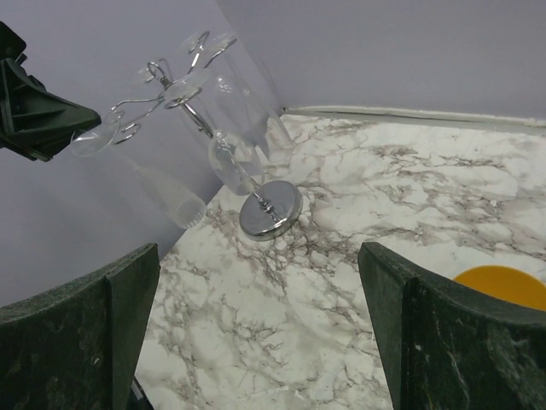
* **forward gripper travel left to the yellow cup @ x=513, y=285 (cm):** 4
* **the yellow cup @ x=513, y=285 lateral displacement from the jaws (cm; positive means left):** -20
